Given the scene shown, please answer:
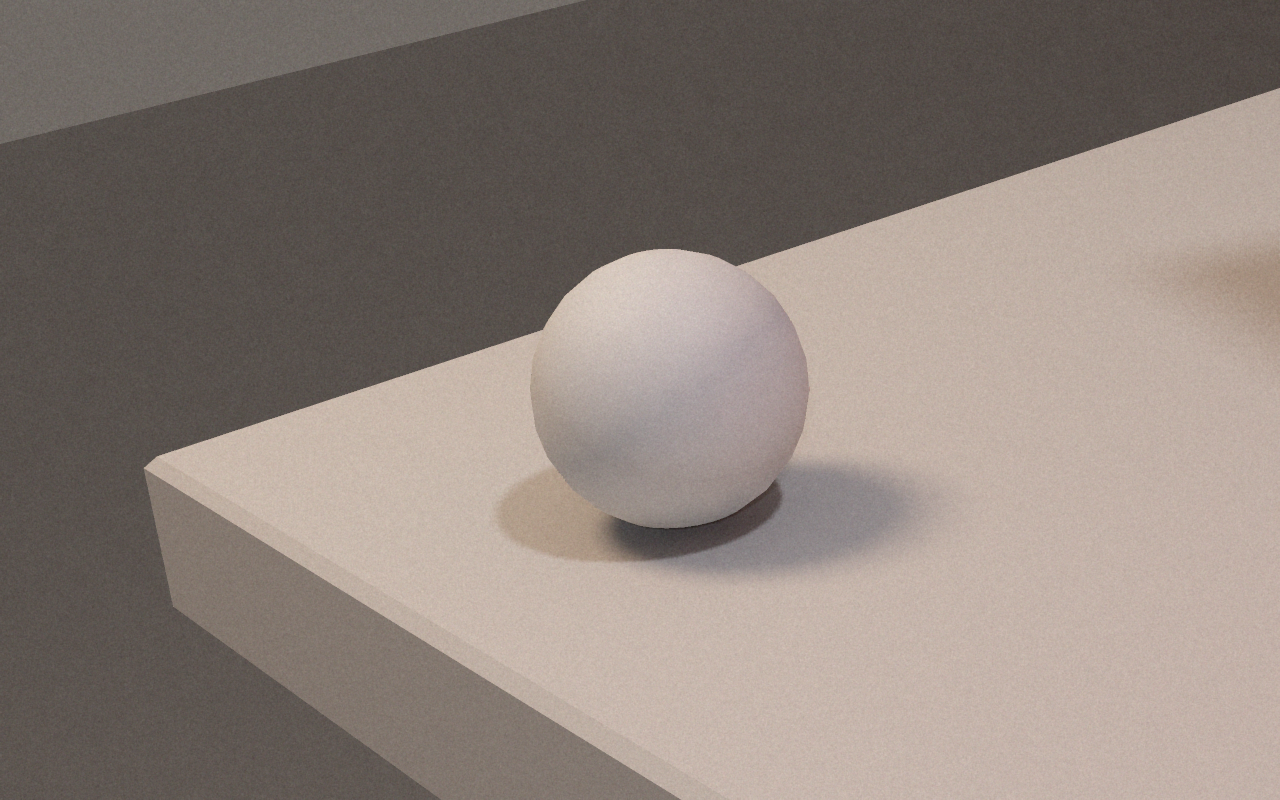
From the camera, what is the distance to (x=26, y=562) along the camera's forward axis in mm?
2486

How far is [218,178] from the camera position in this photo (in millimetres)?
4063

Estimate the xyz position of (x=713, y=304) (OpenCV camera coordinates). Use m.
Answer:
(0.010, -0.013, 0.313)

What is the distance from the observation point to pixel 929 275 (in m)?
0.428

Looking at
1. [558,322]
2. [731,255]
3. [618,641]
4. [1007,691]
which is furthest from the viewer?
[731,255]

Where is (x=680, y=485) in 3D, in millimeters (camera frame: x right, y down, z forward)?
(6, 12, 314)

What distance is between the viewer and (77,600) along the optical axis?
7.781 ft

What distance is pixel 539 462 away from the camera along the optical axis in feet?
1.192

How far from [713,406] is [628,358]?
13mm

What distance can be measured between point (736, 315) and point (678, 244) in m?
3.014

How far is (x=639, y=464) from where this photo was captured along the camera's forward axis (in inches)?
12.30

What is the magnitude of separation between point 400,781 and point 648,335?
5.453ft

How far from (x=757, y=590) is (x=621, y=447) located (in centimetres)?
2.7

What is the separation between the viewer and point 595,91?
4351 mm

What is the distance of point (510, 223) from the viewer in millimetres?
3541

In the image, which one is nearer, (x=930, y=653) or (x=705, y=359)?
(x=930, y=653)
